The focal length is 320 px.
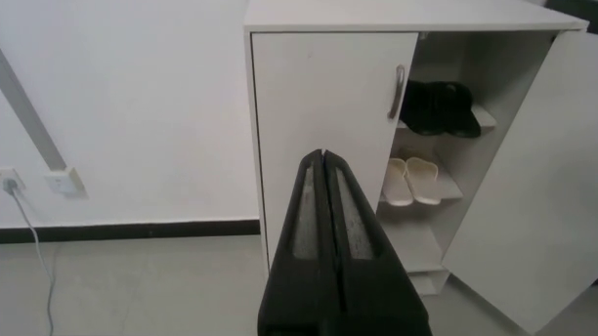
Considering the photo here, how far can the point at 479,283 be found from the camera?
74.0 centimetres

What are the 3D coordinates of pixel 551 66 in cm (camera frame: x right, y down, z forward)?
(37.8, -15.1, 48.2)

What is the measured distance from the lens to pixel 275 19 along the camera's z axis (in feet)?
1.374

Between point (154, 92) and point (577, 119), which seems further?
point (154, 92)

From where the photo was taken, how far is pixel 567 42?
459 mm

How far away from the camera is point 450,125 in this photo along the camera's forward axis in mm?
575

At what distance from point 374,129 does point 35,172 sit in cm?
88.8

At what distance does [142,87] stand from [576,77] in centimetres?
79.6

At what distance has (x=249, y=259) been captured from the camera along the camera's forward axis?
96.6 centimetres

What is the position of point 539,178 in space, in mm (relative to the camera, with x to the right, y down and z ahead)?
(419, 18, 555)

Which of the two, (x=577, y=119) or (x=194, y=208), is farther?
(x=194, y=208)

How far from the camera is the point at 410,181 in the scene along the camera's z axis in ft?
2.469

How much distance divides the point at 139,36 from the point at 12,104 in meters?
0.338

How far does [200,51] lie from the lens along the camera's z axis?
67.9 cm

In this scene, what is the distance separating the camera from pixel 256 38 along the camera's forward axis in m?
0.412

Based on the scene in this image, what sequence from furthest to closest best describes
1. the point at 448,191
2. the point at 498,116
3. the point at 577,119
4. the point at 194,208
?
1. the point at 194,208
2. the point at 448,191
3. the point at 498,116
4. the point at 577,119

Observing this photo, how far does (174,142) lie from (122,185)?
221 millimetres

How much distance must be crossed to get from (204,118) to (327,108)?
1.306 ft

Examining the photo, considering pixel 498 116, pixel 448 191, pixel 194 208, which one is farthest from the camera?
pixel 194 208

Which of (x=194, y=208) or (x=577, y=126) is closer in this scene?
(x=577, y=126)

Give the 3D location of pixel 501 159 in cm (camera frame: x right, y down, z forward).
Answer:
(37.5, -1.5, 59.2)

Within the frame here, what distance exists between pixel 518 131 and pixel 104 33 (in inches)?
31.71

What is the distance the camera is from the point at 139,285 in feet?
2.956
